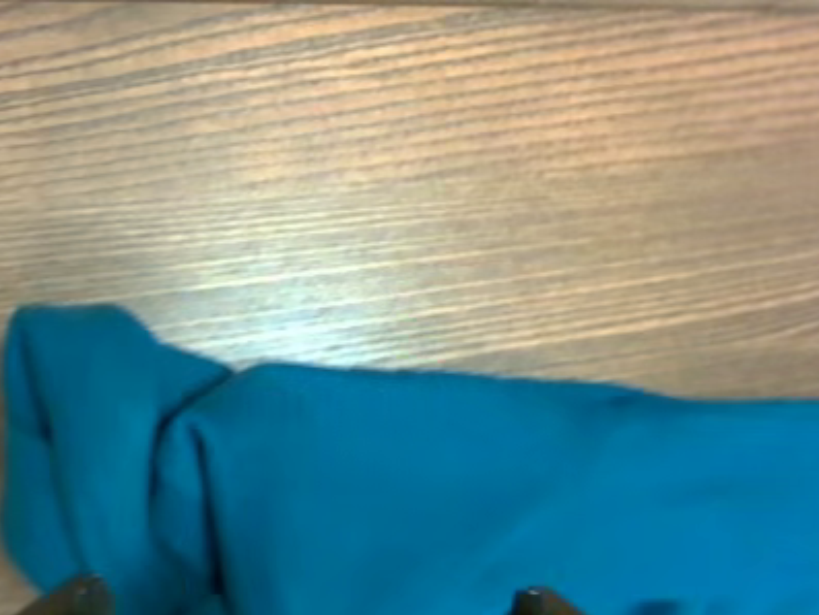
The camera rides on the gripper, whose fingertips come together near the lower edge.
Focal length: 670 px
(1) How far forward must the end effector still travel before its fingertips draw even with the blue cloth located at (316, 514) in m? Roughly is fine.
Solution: 0.13
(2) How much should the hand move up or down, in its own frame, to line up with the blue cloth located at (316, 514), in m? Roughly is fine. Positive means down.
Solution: 0.09
